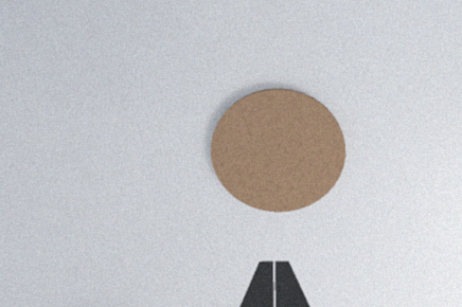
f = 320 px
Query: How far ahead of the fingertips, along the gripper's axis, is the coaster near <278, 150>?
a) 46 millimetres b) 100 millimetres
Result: b
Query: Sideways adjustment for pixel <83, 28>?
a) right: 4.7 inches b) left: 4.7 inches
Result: b
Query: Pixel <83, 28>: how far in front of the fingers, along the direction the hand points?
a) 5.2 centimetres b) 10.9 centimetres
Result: b
